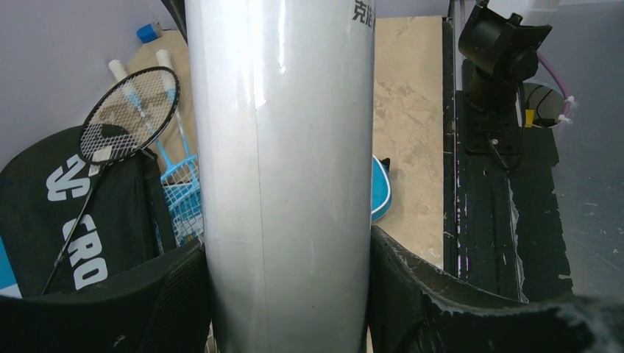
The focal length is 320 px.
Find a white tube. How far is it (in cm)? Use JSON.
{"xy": [282, 53], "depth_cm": 8.1}
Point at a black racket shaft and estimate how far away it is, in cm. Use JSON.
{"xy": [96, 182], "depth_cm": 49.8}
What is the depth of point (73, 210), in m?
0.477
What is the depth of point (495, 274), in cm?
34.7
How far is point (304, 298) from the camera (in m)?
0.093
